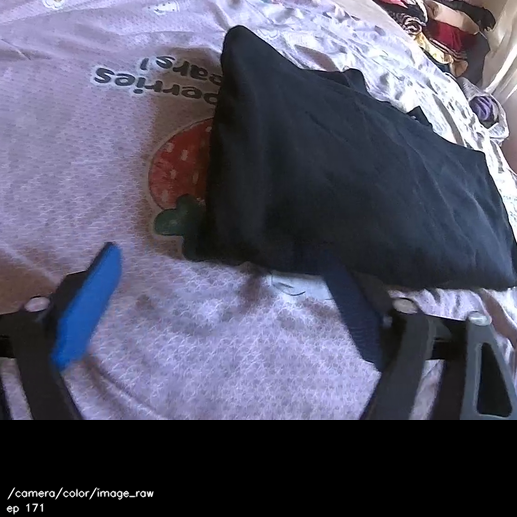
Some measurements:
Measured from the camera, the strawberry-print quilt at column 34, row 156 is 14.0 centimeters away.
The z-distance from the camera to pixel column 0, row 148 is 13.0 centimeters.
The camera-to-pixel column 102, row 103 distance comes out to 17.9 centimeters.
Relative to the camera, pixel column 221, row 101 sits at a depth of 18.4 centimeters.
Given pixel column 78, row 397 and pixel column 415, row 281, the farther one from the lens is pixel column 415, row 281.
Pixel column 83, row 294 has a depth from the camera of 7.4 centimeters.
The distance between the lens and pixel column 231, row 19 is 31.9 centimeters.
